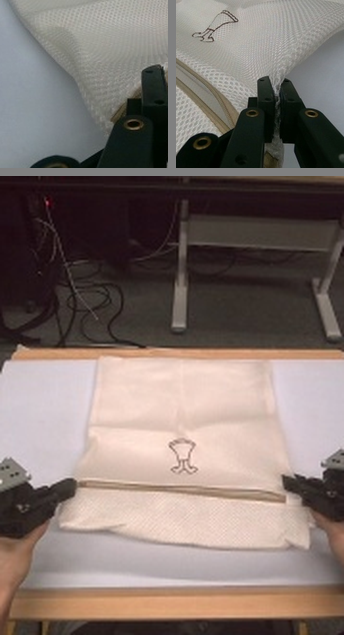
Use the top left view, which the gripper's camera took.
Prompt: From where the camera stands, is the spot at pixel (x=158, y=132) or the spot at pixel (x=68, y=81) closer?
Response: That's the spot at pixel (x=158, y=132).

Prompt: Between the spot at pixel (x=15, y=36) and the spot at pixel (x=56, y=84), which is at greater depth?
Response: The spot at pixel (x=15, y=36) is farther.

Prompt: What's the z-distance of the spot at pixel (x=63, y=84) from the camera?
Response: Depth: 0.223 m.

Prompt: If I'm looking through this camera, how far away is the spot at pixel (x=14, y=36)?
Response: Estimated at 0.259 m.

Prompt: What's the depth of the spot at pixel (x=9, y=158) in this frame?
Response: I'd estimate 0.184 m.

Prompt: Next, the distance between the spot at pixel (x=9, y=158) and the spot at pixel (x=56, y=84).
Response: It comes to 0.069 m.

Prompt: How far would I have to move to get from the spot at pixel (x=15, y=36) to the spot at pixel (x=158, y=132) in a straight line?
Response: Estimated: 0.211 m.

